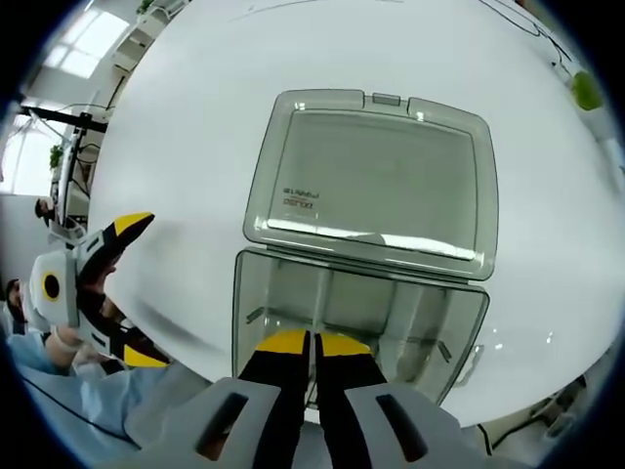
Give me the depth of the point at column 149, row 290. Give it in centimetres. Answer: Estimated at 22.2 cm.
How much further from the camera does the point at column 295, row 66 appear to be than the point at column 432, row 143 in centimetres? Answer: Around 4.8 cm deeper.
is the camera less than 5 cm away from the point at column 400, row 235 Answer: No.
Ranking the point at column 432, row 264 and the point at column 271, row 209 by distance from the camera, which comes out farther? Answer: The point at column 271, row 209 is farther.
